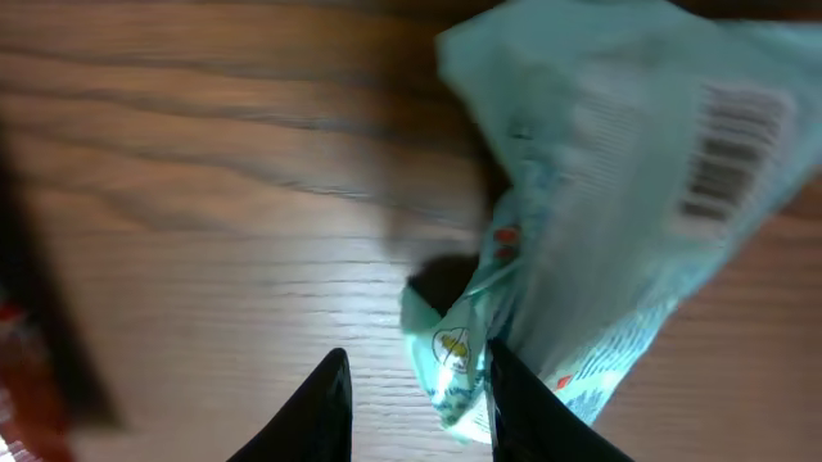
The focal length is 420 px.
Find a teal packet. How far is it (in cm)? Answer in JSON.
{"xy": [644, 104], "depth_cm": 8.9}
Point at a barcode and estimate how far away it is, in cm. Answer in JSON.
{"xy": [746, 113], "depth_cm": 8.7}
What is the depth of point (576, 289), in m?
0.098
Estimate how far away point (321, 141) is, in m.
0.112
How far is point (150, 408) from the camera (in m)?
0.153
